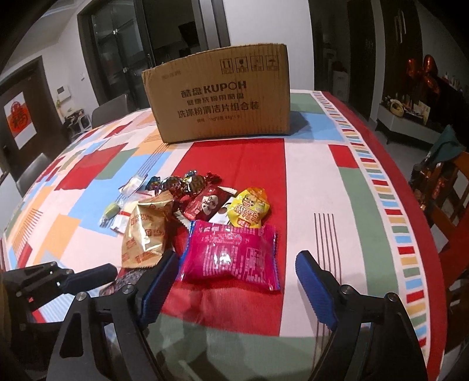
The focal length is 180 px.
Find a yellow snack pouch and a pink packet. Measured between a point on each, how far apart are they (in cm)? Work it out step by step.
Yellow snack pouch: pixel (249, 207), depth: about 16.1 cm
Pink packet: pixel (219, 251), depth: about 12.6 cm
Offset in the image plane: about 3.9 cm
Depth offset = 16.1 - 12.6 = 3.5 cm
Straight-line distance = sqrt(offset in the image plane^2 + depth offset^2) = sqrt(3.9^2 + 3.5^2) = 5.2 cm
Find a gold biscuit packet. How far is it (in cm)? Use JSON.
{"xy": [144, 243], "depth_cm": 13.3}
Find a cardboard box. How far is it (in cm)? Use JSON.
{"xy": [233, 90], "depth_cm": 23.0}
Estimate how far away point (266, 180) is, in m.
0.210
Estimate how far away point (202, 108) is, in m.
0.257
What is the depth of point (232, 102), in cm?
24.5
